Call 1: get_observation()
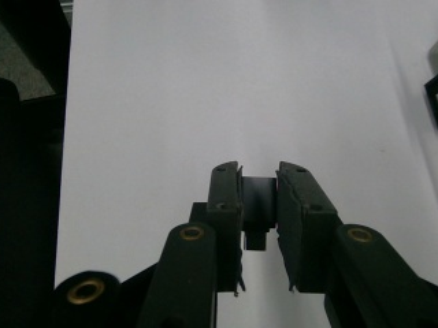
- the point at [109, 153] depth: 16.5 cm.
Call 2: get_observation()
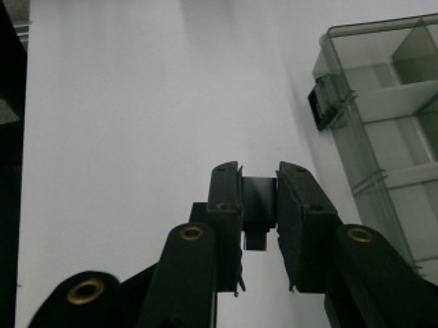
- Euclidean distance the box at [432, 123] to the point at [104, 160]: 21.9 cm.
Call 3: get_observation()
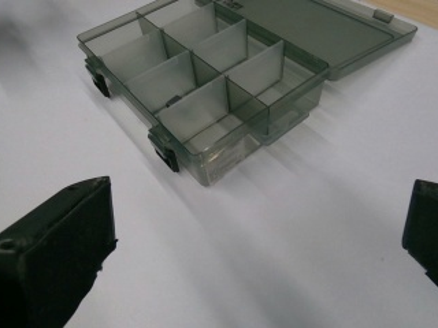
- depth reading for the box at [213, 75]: 24.4 cm.
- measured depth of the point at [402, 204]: 19.5 cm.
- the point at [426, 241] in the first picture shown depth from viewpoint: 13.9 cm.
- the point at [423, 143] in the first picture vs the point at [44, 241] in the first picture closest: The point at [423, 143] in the first picture.
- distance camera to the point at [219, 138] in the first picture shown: 16.3 cm.
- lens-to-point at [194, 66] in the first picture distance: 17.8 cm.
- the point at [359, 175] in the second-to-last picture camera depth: 17.2 cm.
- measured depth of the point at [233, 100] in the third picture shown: 23.9 cm.
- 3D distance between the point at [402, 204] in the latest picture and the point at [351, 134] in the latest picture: 6.6 cm.
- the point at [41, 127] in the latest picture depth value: 28.0 cm.
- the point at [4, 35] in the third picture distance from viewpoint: 39.2 cm.
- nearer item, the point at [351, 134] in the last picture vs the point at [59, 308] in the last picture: The point at [59, 308] in the last picture.
